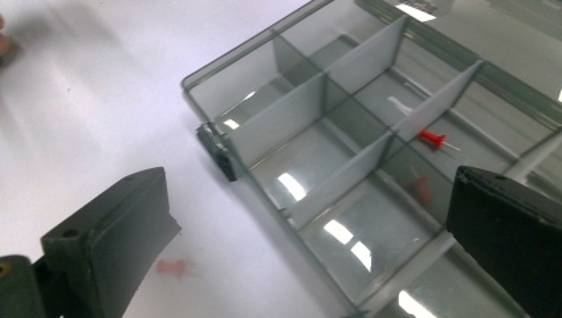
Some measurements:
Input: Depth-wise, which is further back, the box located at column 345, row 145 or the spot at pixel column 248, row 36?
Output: The more distant is the spot at pixel column 248, row 36.
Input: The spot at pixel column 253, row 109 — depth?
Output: 19.7 cm from the camera.
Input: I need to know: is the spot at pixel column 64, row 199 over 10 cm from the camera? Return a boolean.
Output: True
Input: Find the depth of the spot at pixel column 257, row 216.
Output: About 16.4 cm.
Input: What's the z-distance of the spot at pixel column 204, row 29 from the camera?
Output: Roughly 24.0 cm.
